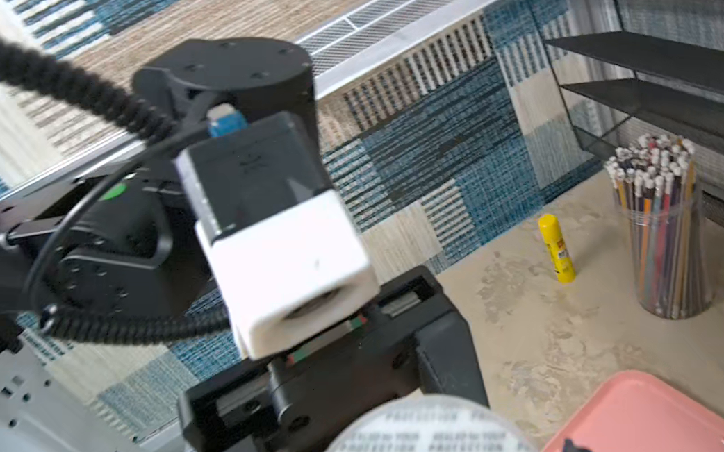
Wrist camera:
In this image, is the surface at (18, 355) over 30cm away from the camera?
Yes

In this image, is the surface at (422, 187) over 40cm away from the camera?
Yes

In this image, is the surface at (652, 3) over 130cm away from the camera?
No

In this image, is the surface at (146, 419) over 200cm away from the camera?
No

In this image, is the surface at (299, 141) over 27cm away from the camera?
No

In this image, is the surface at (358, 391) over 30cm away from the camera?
No

